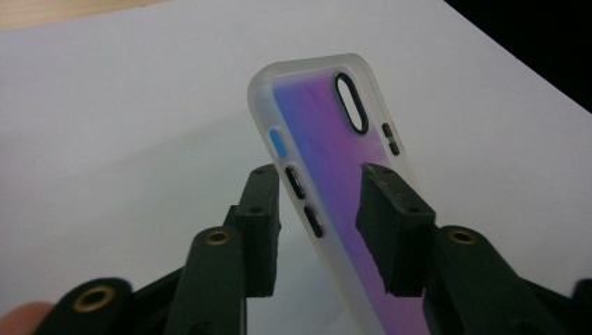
1. What's nearer the camera in this picture, the point at (x=415, y=73) or the point at (x=158, y=313)?
the point at (x=158, y=313)
2. Given 21 in, is the point at (x=259, y=143) nearer the camera than that?
yes
3. How far is the point at (x=508, y=112) from me, looking through this camera in inches?
13.2 in
4. How far is the point at (x=481, y=122) from me, looking through this camera in inches?
12.6 in
5. At what distance from the camera does the point at (x=581, y=112) appear in inches?
14.0 in
6. If I'm looking through this camera, how far away is the point at (x=224, y=254) in inches?
2.6 in
7. The point at (x=508, y=112) to the point at (x=481, y=122), how far in inches?
1.8 in
